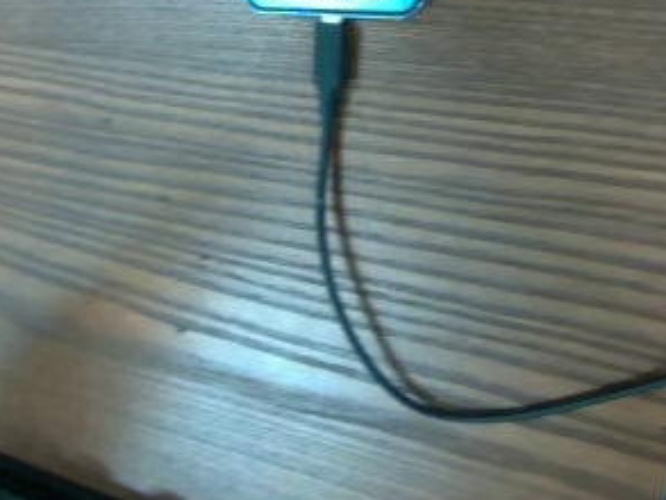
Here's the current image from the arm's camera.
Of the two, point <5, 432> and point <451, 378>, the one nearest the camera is point <451, 378>.
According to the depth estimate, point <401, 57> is 10.1 inches from the camera.
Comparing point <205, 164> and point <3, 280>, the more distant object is point <3, 280>.
